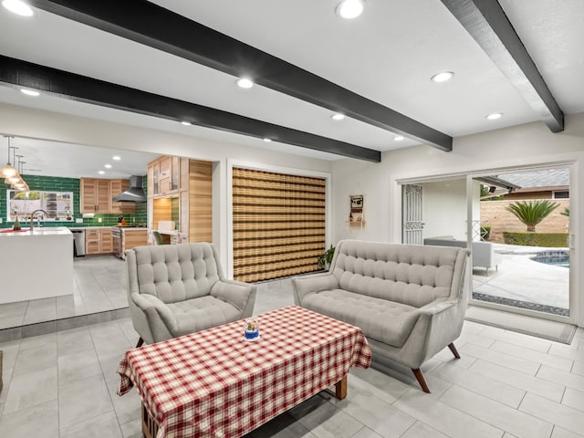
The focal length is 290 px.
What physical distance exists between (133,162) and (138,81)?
14.7ft

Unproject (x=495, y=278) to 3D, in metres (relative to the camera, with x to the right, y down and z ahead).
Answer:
(3.73, 1.09, 5.36)

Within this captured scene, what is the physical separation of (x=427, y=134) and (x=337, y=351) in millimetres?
3114

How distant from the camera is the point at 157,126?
3.82m

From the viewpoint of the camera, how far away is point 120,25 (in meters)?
1.53

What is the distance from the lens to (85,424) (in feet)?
6.01

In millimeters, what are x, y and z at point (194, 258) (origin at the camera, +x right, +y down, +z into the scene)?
(-1095, 447, 3297)

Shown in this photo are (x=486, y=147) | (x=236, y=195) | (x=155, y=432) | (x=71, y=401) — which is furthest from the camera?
(x=236, y=195)

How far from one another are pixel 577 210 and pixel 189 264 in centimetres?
451

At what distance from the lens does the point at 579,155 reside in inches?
132

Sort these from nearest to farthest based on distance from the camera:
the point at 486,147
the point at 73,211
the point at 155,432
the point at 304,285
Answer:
the point at 155,432 → the point at 304,285 → the point at 486,147 → the point at 73,211

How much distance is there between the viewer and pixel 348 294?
321 centimetres

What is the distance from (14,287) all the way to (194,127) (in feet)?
10.2

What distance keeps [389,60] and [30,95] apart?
10.8 ft

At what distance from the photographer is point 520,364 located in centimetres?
259

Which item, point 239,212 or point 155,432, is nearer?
point 155,432

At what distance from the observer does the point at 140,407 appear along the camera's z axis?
79.4 inches

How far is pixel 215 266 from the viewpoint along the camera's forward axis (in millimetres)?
3412

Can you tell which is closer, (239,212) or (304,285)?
(304,285)

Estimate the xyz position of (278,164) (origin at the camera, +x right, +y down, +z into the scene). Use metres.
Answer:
(-0.24, -0.99, 5.36)

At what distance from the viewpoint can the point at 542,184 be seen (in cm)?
401

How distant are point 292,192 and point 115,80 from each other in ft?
12.0

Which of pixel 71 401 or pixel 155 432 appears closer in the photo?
pixel 155 432
